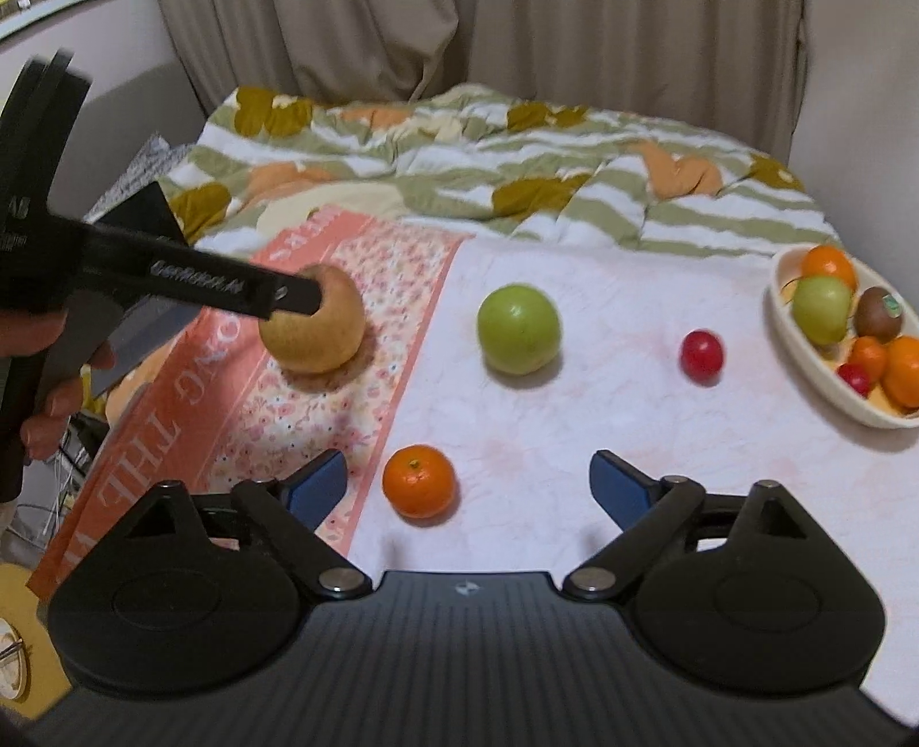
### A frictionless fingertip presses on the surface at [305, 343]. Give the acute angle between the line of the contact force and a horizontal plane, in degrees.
17

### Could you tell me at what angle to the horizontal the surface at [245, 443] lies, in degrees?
0

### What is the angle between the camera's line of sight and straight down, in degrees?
38

